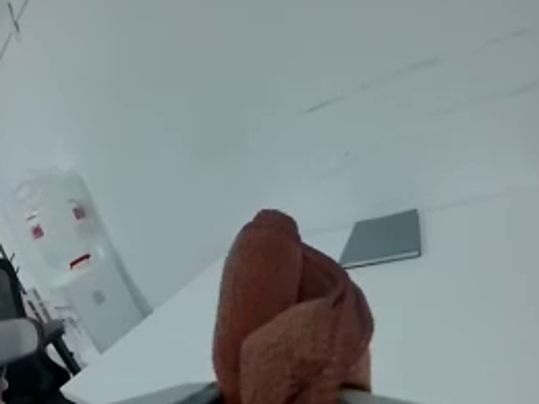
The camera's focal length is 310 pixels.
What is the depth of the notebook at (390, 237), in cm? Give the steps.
Physical span ≈ 16.8 cm
Endpoints: (342, 247), (421, 232)
Span in pixels = √((421 − 342)² + (247 − 232)²) = 80 px
Distance = focal length × physical span ÷ span in pixels = 310 × 16.8 ÷ 80 = 65.1 cm
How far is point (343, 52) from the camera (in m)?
0.653
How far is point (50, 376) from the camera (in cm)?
108.9
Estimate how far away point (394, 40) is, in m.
0.588
